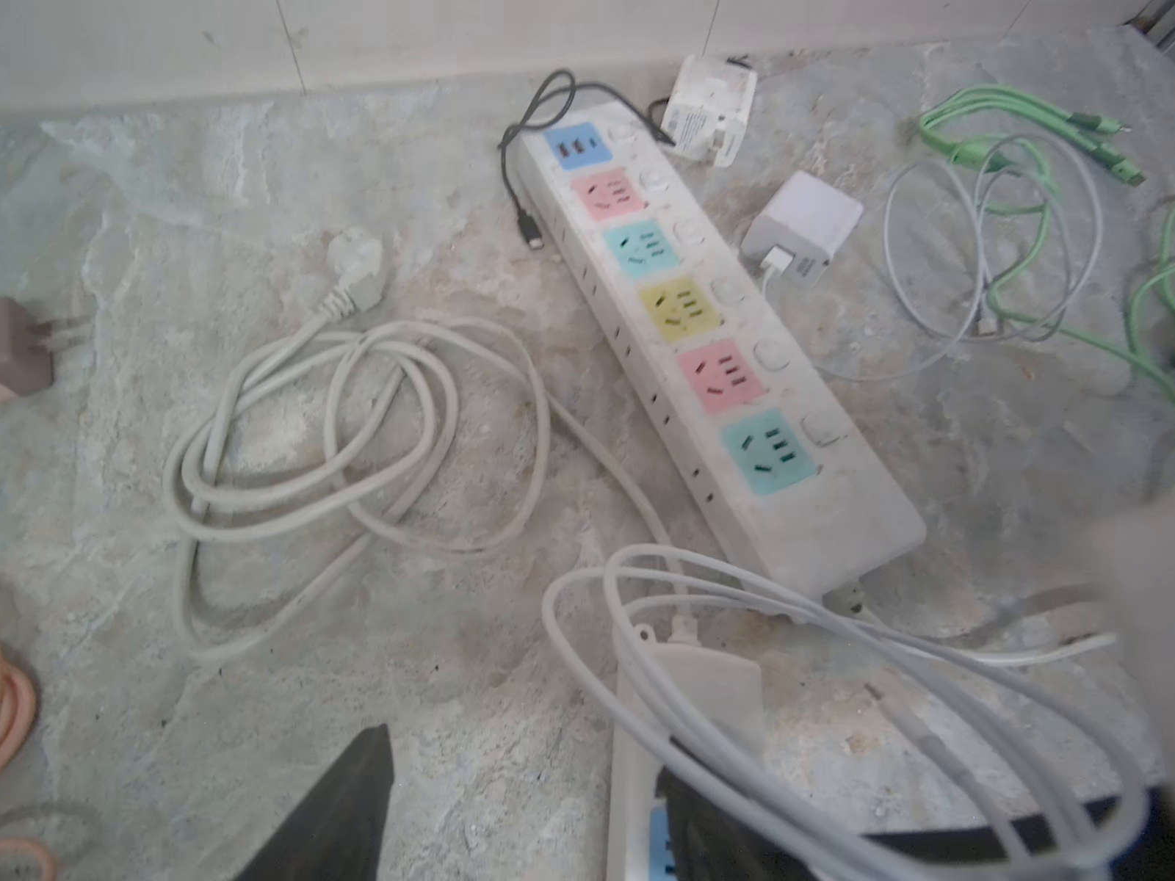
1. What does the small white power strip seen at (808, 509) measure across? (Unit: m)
My estimate is 0.083 m.
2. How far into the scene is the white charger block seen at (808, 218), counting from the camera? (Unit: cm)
Somewhere near 29.5 cm.
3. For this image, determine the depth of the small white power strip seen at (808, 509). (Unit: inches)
The depth is 8.6 in.
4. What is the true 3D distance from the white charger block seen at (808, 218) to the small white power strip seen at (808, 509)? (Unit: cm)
Just about 18.1 cm.
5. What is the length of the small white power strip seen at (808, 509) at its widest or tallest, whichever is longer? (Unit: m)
close to 0.292 m
